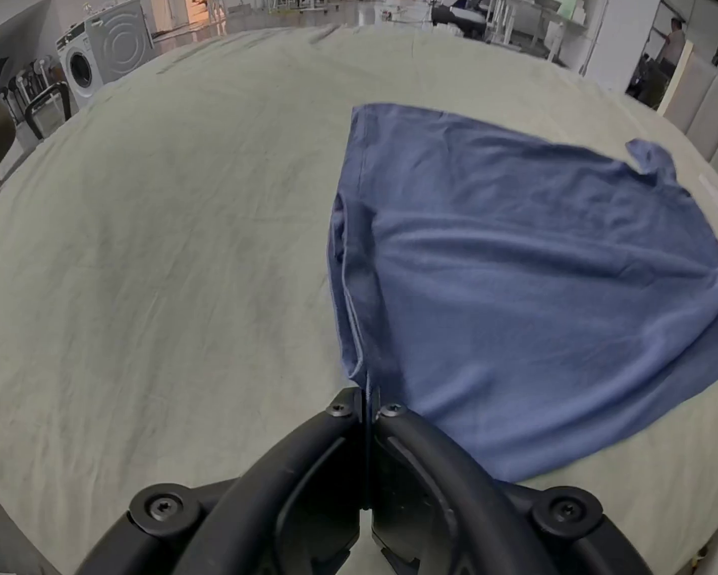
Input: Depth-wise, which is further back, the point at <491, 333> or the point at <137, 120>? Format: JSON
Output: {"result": "point at <137, 120>"}
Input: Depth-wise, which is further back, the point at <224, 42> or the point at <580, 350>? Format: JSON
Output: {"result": "point at <224, 42>"}
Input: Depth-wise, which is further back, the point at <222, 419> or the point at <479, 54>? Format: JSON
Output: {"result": "point at <479, 54>"}
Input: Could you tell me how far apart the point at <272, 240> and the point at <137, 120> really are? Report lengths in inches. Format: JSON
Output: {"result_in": 15.0}
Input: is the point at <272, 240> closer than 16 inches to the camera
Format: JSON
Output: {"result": true}
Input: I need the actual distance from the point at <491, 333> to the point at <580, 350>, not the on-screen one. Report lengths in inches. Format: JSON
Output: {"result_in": 2.6}
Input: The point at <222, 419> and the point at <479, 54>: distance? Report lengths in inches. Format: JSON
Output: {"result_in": 31.4}
